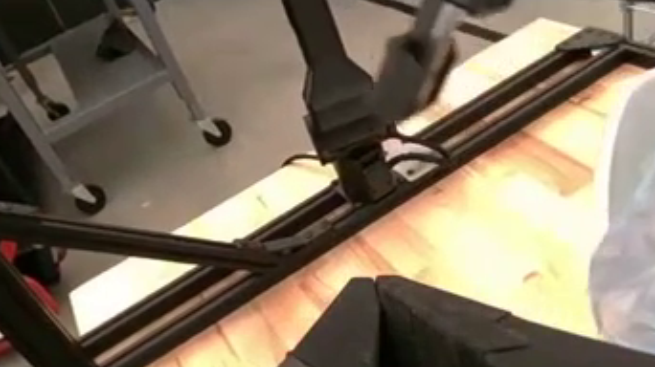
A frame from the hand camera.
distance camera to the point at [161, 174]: 100.1 inches.
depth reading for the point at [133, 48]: 115.4 inches.
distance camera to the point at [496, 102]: 30.5 inches.
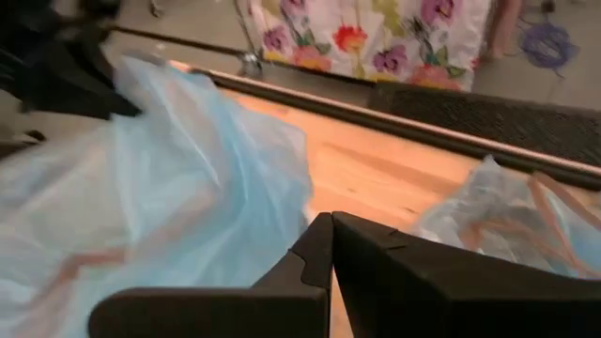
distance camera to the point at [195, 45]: 92.7 inches.
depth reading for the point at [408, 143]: 20.6 inches.
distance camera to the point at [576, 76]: 61.0 inches.
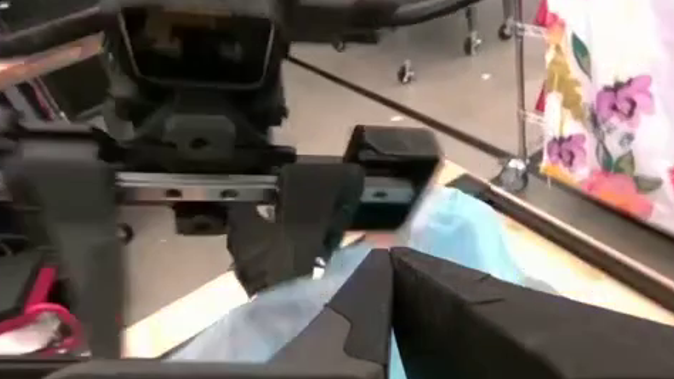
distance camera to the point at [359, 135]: 7.0 inches.
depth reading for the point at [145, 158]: 6.5 inches.
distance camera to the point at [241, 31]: 5.5 inches.
